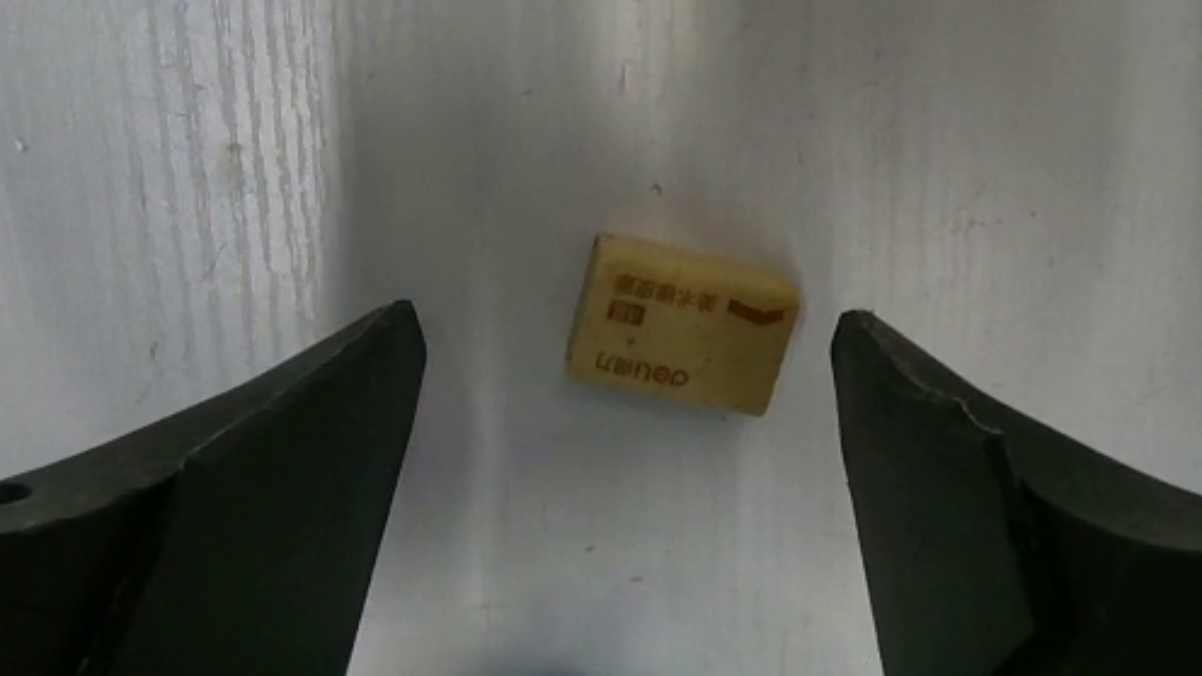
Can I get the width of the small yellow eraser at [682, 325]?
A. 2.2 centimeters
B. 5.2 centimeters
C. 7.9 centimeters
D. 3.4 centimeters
A
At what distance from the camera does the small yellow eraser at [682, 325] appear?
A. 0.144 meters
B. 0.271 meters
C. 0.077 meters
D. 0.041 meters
A
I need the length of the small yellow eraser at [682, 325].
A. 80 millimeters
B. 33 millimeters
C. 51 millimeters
B
